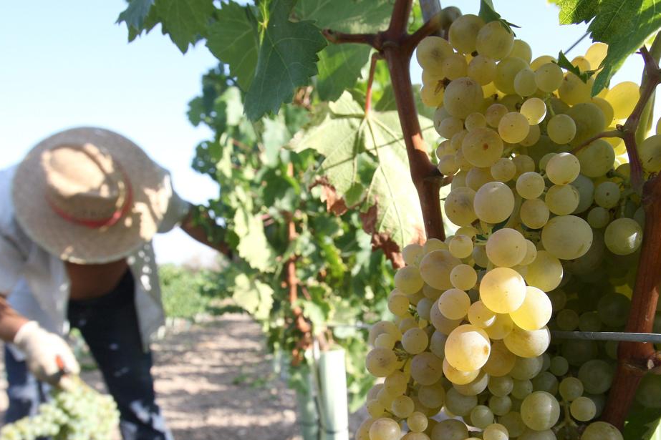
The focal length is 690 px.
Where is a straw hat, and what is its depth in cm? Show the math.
Location: (90, 194)
Opposite edges: (11, 187), (167, 204)
Span in pixels = sqrt((167 - 11)^2 + (204 - 187)^2) = 157 px
Physical span: about 35.1 cm
Depth = focal length * physical span / span in pixels = 690 * 35.1 / 157 = 154.3 cm
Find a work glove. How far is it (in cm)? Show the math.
Location: (46, 353)
Opposite edges: (19, 328), (76, 373)
Span in pixels = sqrt((76 - 19)^2 + (373 - 328)^2) = 73 px
Physical span: about 16.0 cm
Depth = focal length * physical span / span in pixels = 690 * 16.0 / 73 = 151.2 cm
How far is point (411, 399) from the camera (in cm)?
53.3
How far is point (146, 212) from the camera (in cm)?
160.9
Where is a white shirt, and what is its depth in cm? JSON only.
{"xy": [40, 269], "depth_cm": 165.4}
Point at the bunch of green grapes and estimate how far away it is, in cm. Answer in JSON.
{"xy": [67, 424], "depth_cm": 144.2}
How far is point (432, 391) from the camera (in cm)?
52.9
